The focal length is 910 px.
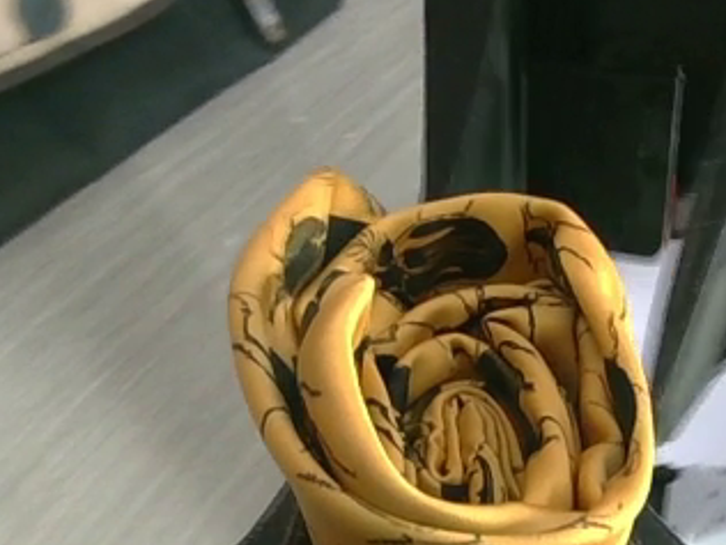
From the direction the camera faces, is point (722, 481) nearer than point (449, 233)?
No

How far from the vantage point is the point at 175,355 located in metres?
0.434

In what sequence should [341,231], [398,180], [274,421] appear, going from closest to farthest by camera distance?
1. [274,421]
2. [341,231]
3. [398,180]

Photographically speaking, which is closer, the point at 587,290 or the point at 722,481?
the point at 587,290

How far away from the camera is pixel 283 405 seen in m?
0.097

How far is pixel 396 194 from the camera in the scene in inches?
23.90

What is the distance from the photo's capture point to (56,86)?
1.272ft

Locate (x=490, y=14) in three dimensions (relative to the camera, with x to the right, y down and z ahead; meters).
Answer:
(0.028, -0.055, 0.198)

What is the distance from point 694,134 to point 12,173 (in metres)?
0.264

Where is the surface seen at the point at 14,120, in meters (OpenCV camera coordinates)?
(-0.130, -0.056, 0.370)

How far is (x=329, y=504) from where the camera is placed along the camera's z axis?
0.089m

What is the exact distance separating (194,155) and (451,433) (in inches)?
14.95

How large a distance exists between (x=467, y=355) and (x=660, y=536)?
0.031 m

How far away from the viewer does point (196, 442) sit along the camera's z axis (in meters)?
0.436

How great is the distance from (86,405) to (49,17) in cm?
15.4

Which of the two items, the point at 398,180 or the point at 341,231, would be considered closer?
the point at 341,231

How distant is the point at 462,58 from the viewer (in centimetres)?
20.0

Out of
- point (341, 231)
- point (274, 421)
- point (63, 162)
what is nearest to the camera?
point (274, 421)

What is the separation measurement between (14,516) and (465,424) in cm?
30.2

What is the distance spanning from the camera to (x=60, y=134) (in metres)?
0.388

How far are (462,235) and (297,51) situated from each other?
44.7cm

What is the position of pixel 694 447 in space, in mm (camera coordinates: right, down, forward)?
(347, 181, 897)

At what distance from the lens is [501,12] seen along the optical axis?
0.650ft
